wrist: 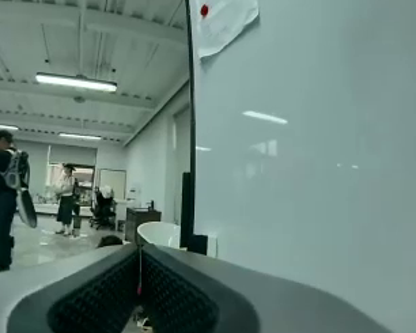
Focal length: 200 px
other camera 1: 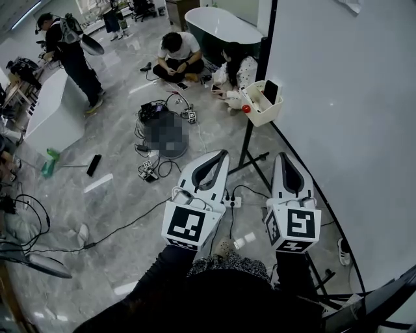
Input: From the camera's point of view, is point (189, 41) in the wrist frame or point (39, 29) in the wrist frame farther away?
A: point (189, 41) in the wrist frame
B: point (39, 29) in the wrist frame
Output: B: point (39, 29) in the wrist frame
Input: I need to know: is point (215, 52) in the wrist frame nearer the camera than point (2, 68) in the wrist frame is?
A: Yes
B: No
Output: A: Yes
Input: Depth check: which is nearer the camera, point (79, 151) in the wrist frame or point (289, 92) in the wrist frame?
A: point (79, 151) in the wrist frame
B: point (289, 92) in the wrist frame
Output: B: point (289, 92) in the wrist frame
